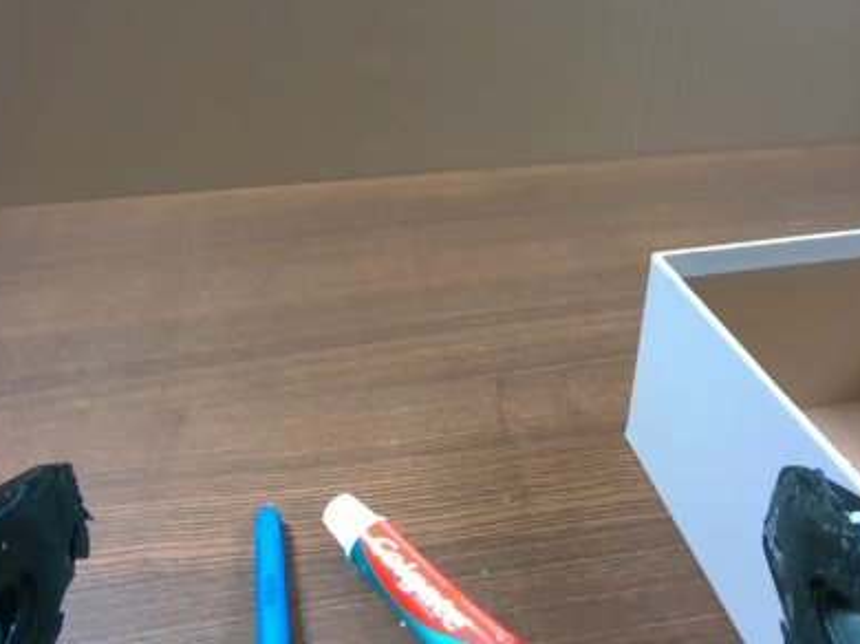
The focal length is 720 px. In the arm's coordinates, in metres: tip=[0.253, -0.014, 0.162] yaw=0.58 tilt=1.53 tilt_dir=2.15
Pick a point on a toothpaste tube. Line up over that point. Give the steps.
Toothpaste tube: pixel (417, 598)
Going straight down, the gripper lands: below the picture
Offset right in the picture ≈ -0.007 m
Offset up in the picture ≈ 0.095 m
Picture right, in the arm's axes = (cos(yaw), sin(yaw)) = (cos(0.58), sin(0.58)) = (0.836, 0.548)
Picture up, in the arm's axes = (-sin(yaw), cos(yaw)) = (-0.548, 0.836)
Move = offset right * picture right + offset up * picture up = -0.007 * (0.836, 0.548) + 0.095 * (-0.548, 0.836) = (-0.058, 0.076) m
Target = tip + move = (0.253, -0.014) + (-0.058, 0.076) = (0.195, 0.062) m
Distance to move = sqrt((-0.058)^2 + 0.076^2) = 0.096 m
Lined up before the move (within 0.02 m)? 0.096 >= 0.02, so no
